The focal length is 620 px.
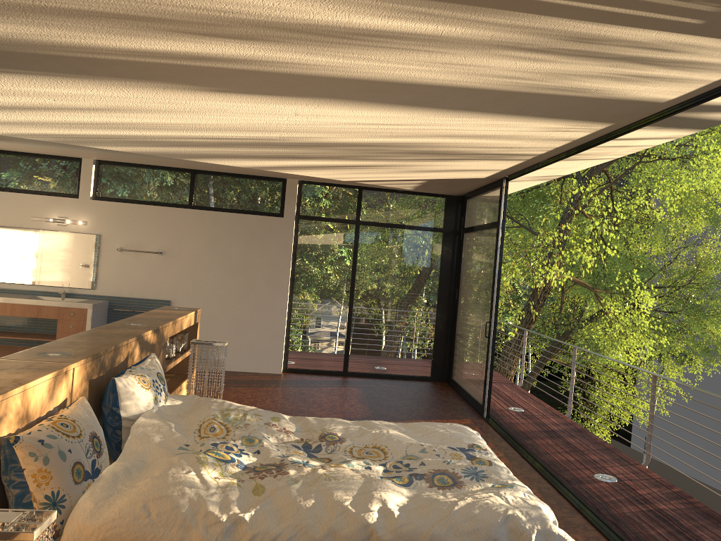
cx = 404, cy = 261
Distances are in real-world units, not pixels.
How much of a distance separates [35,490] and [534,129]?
121 inches

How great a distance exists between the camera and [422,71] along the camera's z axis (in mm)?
2365

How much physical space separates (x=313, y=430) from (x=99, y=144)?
6.19ft

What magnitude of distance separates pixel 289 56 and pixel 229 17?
377 mm

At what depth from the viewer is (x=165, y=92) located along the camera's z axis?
2.41 meters

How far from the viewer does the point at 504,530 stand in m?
2.28

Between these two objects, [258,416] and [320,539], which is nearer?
[320,539]

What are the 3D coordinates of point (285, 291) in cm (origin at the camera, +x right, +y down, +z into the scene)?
(-150, 38, 790)

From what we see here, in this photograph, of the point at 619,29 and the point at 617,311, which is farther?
the point at 617,311

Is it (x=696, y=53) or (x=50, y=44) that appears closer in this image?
(x=50, y=44)

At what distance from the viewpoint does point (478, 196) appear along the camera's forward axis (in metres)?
7.43

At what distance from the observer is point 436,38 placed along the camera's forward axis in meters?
2.00

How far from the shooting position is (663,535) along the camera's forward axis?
3764mm

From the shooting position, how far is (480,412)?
654cm

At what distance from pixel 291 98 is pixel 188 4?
1.03m

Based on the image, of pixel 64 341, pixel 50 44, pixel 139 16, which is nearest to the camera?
pixel 139 16

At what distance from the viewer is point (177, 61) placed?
2051 mm

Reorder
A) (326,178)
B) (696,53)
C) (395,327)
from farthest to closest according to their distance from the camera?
(395,327)
(326,178)
(696,53)

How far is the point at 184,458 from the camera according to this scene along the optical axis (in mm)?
2473

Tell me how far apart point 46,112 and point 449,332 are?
20.6 feet

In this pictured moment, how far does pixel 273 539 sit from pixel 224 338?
5.96m

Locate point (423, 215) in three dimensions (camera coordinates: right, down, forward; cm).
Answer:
(26, -61, 824)

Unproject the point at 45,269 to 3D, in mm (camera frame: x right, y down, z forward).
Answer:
(-4310, 99, 7479)
